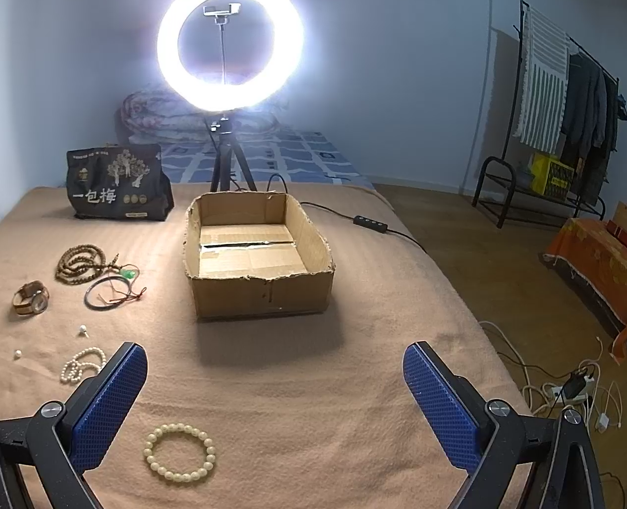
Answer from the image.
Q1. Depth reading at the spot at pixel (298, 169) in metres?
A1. 0.964

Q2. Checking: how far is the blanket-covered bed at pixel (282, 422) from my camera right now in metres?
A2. 0.247

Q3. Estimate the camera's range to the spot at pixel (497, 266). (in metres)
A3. 1.255

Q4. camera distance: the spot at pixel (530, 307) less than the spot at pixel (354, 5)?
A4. yes

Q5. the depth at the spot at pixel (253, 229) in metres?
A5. 0.529

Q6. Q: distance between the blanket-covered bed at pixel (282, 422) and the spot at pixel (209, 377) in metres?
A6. 0.086

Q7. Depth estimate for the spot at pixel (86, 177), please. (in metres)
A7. 0.485

